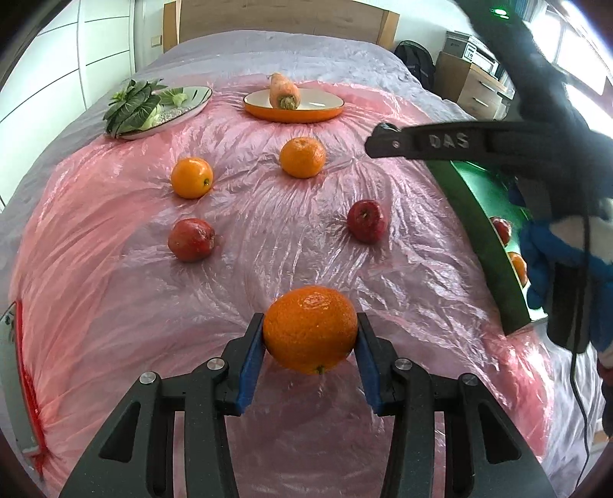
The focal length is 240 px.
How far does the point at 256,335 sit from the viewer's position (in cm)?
9.7

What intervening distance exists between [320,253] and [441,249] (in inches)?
4.19

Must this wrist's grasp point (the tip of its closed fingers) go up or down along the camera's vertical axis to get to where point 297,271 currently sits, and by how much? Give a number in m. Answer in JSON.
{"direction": "up", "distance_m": 0.027}

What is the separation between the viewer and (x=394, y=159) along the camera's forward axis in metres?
0.243

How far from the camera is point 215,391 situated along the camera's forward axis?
63 mm

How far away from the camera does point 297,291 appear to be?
0.347 ft

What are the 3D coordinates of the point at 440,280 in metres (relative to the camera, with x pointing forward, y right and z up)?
(0.160, 0.101, -0.016)

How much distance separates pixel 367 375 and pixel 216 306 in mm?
96

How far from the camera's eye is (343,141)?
26.0 centimetres

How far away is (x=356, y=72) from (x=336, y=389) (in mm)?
940

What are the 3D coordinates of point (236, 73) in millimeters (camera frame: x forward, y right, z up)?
(453, -186, 485)

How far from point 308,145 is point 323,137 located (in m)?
0.072

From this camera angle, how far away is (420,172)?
0.238 meters

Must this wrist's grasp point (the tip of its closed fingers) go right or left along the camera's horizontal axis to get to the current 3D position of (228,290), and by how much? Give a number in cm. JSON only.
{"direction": "left", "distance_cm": 5.0}

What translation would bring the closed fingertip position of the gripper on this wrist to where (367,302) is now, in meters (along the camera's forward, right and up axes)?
(0.014, 0.039, 0.007)

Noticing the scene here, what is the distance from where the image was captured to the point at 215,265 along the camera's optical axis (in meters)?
0.152

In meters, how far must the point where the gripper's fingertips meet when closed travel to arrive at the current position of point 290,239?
0.065

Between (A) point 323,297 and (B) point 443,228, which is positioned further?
(B) point 443,228

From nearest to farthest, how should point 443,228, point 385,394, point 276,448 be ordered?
point 385,394 < point 276,448 < point 443,228

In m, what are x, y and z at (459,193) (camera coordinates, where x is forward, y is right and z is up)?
(0.214, 0.167, 0.072)

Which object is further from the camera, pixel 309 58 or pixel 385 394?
pixel 309 58

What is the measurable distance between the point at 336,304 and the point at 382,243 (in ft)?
0.315

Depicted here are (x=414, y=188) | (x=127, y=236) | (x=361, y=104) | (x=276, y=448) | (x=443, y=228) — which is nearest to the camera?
(x=276, y=448)

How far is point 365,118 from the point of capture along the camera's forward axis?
32.2cm

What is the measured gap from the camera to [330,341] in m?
0.090

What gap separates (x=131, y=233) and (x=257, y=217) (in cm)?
10.7

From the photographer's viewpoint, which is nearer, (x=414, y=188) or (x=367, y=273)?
(x=367, y=273)
